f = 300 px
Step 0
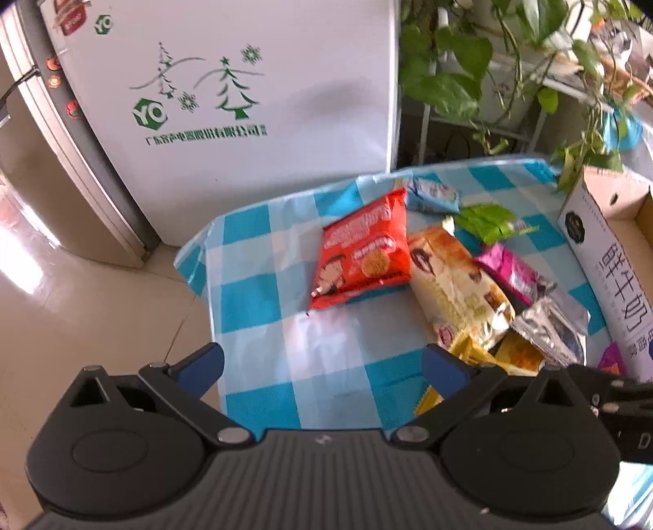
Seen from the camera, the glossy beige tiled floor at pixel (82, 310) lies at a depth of 64.7 centimetres.
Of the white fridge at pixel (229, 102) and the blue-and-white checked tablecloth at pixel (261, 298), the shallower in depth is the blue-and-white checked tablecloth.
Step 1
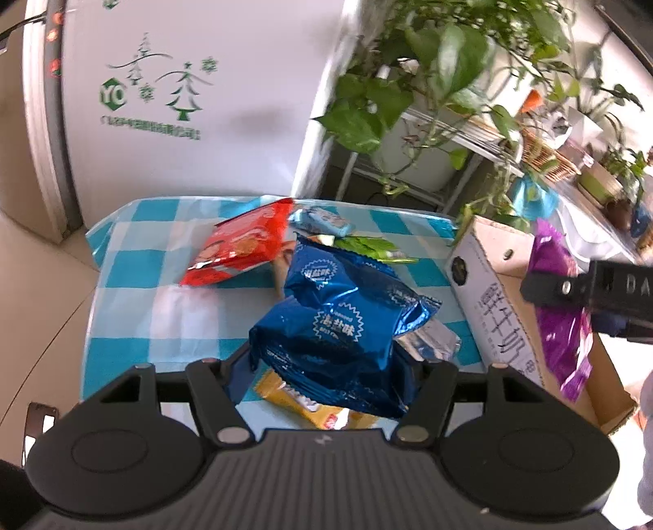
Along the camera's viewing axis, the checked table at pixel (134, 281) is 24.6 centimetres out.
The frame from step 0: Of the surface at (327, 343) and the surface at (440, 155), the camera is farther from the surface at (440, 155).
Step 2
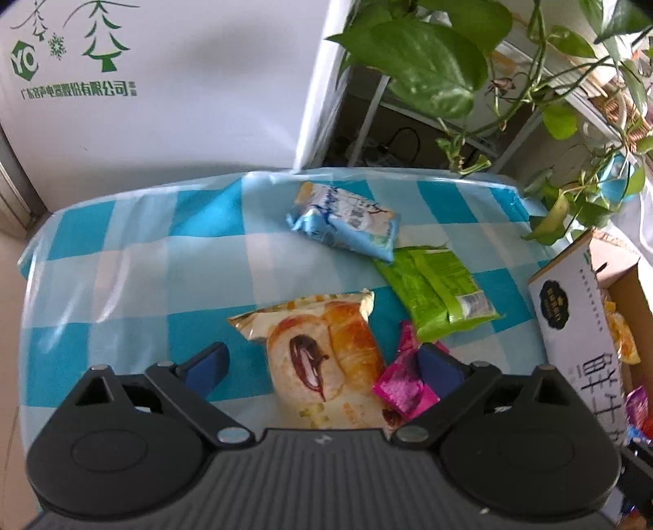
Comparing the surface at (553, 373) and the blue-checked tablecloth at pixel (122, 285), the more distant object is the blue-checked tablecloth at pixel (122, 285).
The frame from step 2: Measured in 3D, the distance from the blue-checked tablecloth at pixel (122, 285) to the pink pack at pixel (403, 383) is 17.5 centimetres.
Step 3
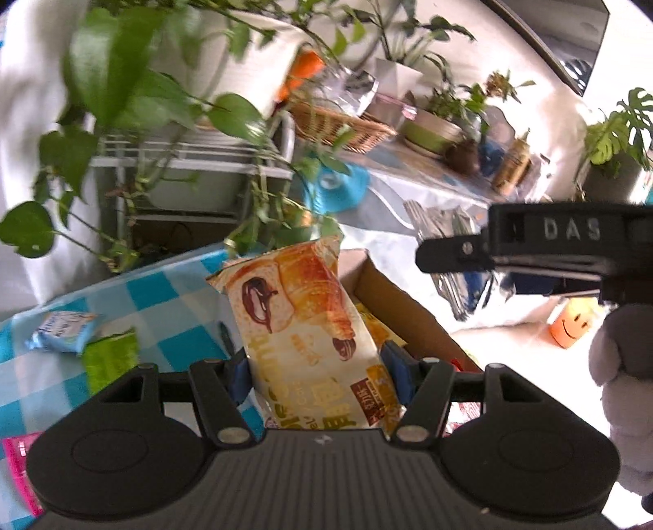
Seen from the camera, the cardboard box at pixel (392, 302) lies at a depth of 35.5 centimetres.
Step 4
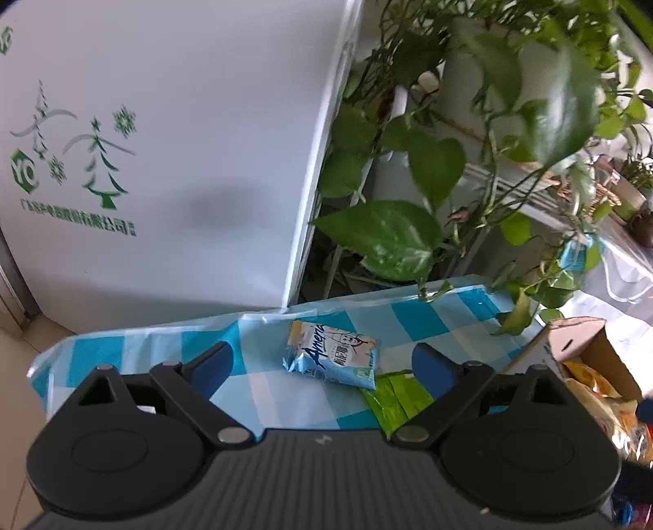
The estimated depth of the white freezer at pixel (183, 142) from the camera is 18.6 centimetres.
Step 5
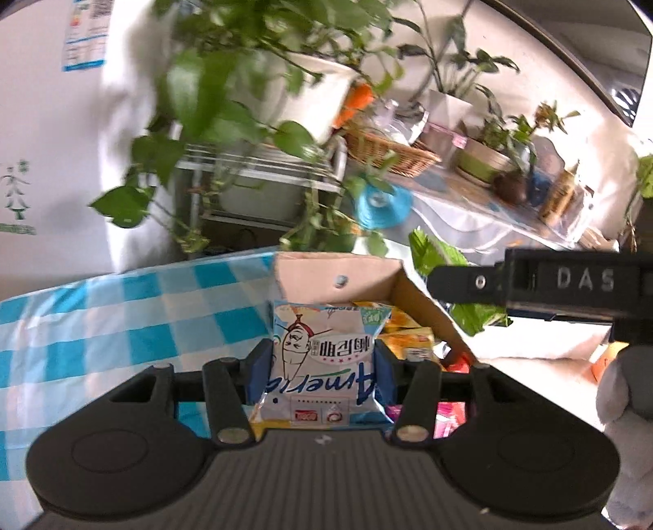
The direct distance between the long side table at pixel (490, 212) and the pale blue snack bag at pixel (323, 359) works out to 55.0 centimetres.
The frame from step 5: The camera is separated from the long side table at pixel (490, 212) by 54.0 centimetres.
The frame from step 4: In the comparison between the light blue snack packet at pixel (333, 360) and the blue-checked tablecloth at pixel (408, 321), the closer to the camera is the light blue snack packet.
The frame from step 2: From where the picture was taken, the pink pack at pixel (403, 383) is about 12.4 centimetres away.
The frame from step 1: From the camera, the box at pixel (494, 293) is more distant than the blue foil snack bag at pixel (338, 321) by 16.9 centimetres.
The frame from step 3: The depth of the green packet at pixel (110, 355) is 22.4 centimetres.
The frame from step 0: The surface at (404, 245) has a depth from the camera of 22.9 centimetres.
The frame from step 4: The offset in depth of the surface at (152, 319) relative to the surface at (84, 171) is 12.5 centimetres.
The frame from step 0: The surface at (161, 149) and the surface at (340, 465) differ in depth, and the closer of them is the surface at (340, 465).
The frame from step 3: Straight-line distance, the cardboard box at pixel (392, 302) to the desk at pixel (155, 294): 28.4 centimetres.
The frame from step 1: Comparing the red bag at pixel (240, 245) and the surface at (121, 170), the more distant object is the surface at (121, 170).
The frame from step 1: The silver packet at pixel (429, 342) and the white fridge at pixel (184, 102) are 41.7 centimetres apart.
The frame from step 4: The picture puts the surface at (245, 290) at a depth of 27.6 centimetres.
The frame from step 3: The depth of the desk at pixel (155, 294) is 32.5 centimetres.
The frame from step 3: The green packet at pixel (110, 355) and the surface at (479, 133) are 89.3 centimetres apart.
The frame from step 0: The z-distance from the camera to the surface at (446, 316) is 20.5 centimetres.
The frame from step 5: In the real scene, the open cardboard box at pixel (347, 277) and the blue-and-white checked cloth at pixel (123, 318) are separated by 29.1 centimetres, point to point.
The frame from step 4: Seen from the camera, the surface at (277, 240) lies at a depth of 23.7 centimetres.
